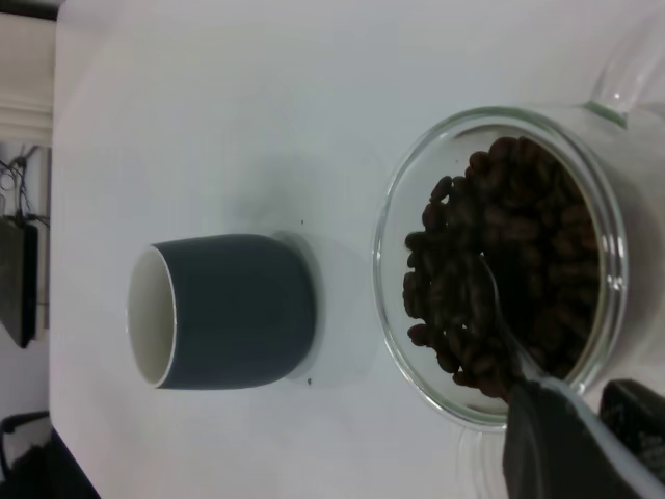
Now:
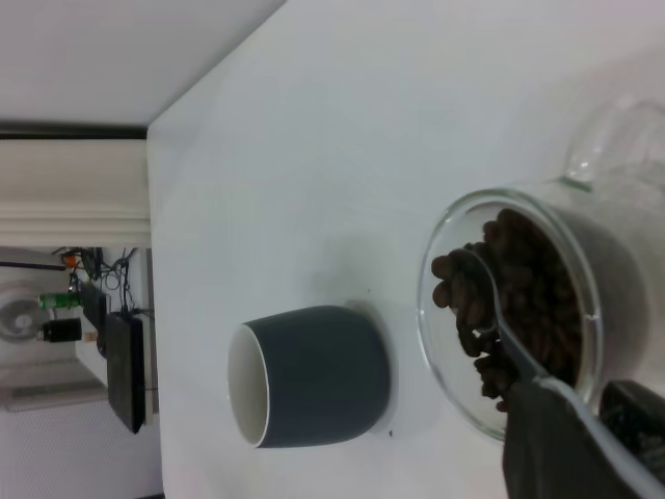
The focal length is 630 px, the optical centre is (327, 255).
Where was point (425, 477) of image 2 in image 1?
[343, 432]
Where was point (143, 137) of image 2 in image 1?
[53, 18]
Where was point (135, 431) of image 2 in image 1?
[23, 346]
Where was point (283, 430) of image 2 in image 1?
[188, 372]
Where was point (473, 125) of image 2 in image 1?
[452, 37]
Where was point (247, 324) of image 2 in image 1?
[157, 247]
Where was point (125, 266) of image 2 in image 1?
[22, 166]
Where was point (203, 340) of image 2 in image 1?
[104, 257]
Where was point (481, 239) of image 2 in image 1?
[464, 173]
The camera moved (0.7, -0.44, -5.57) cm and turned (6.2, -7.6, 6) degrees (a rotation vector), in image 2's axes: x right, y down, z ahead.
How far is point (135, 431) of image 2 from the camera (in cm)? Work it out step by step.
Same point in image 1: (23, 346)
Lens distortion: small
Corrected for the turn = (23, 346) rotated by (-6.2, 7.6, -6) degrees = (129, 437)
Parallax in x = 129 − 135 = -6 px, too small to triangulate
Estimated depth ≈ 143.9 cm
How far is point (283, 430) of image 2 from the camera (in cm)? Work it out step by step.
Same point in image 1: (188, 372)
Lens distortion: small
Corrected for the turn = (188, 372) rotated by (-6.2, 7.6, -6) degrees = (288, 451)
Parallax in y = 451 − 430 = 21 px
Pixels from centre = 451 − 255 = 196 px
Depth = (focal length × move down − pixels from centre × move ahead) / parallax = (630 × (-0.44) − 196 × (-5.57)) / 21 = (-277.2 − (-1091.72)) / 21 = 814.52 / 21 = 38.8 cm
